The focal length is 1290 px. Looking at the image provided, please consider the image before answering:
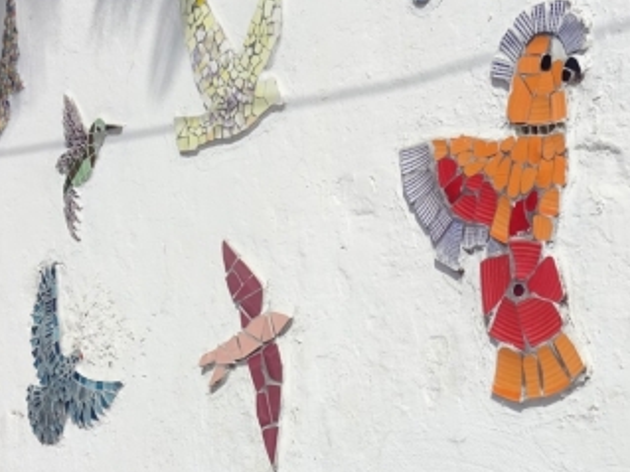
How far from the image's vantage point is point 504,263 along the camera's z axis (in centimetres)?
214

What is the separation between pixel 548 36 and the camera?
2085 mm

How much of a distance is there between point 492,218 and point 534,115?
19 centimetres

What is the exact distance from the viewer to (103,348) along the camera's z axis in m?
3.22

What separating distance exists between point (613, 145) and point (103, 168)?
162 cm

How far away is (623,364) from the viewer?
6.35ft

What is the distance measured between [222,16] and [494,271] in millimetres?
1015

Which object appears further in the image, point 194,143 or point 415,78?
point 194,143

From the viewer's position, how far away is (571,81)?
2.04 meters

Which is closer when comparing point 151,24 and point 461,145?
point 461,145

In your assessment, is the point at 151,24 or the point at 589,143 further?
the point at 151,24

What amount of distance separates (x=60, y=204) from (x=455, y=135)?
59.7 inches

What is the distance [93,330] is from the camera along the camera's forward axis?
327 cm

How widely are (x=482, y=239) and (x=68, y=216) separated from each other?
154 cm

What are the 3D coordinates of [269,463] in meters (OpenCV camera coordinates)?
(-0.09, 0.46, 2.64)

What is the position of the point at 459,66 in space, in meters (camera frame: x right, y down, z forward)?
(0.25, -0.30, 2.25)

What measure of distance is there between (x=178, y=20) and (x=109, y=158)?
0.44 m

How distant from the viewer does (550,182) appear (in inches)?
81.4

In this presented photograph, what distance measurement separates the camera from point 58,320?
135 inches

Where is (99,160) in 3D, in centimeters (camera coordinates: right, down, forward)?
(-53, -19, 328)

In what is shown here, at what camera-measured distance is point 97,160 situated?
3288 mm
